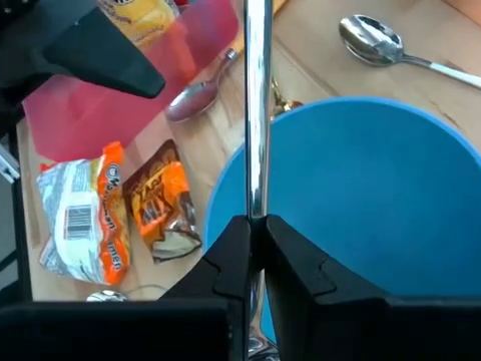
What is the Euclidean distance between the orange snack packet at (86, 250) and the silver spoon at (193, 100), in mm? Roughly 169mm.
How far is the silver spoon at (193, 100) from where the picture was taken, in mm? Estimated at 324mm.
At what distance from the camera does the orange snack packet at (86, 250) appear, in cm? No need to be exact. Maybe 28cm.
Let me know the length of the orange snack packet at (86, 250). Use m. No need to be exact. Roughly 0.11m at its longest.
